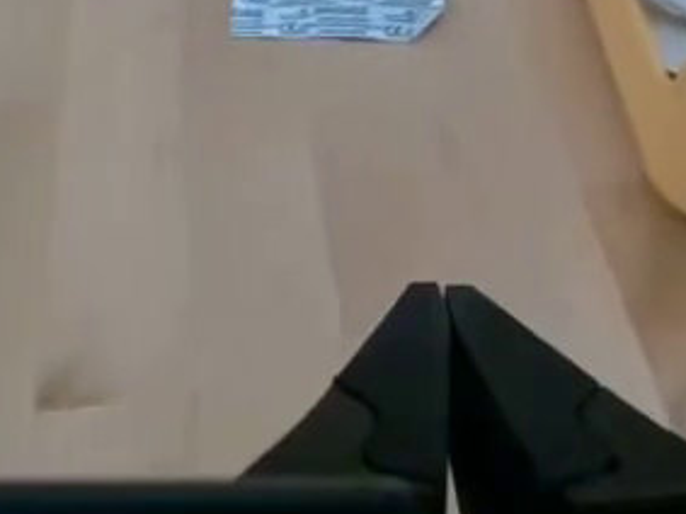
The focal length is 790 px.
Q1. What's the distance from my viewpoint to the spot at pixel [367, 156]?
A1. roughly 29.0 centimeters

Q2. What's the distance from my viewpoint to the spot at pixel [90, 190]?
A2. roughly 28.4 centimeters

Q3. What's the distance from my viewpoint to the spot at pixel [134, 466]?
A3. roughly 23.4 centimeters

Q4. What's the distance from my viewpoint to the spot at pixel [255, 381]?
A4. roughly 24.6 centimeters

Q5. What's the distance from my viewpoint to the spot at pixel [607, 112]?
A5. roughly 30.0 centimeters

